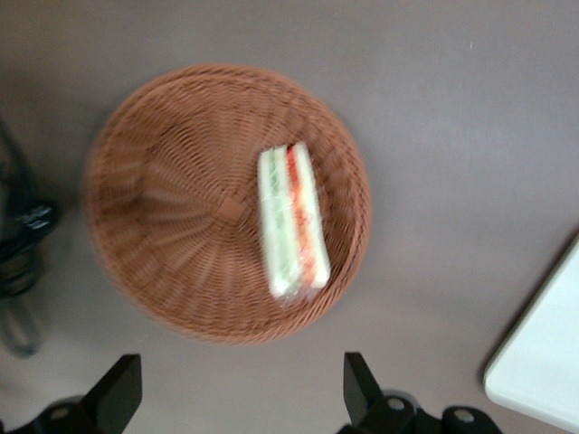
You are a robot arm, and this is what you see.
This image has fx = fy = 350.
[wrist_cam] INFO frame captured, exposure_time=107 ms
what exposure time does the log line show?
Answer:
the log shows an exposure time of 107 ms.
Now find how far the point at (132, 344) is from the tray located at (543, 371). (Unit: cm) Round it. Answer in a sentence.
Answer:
The estimated distance from the point at (132, 344) to the tray located at (543, 371) is 54 centimeters.
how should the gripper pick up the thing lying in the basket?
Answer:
gently, by its long sides, without squeezing hard
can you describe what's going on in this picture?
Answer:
a wrapped sandwich-like item sits in a round woven basket on a plain grey surface, seen from above and a little blurry. there are black cables off to the left, part of a white object with a rounded corner on the right, and two black gripper fingers at the bottom.
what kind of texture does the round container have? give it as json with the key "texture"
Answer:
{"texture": "woven wicker"}
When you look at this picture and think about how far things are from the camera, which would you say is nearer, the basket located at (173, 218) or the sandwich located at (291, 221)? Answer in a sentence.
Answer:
Looking at the basket located at (173, 218) and the sandwich located at (291, 221), what sits nearer the lens is the sandwich.
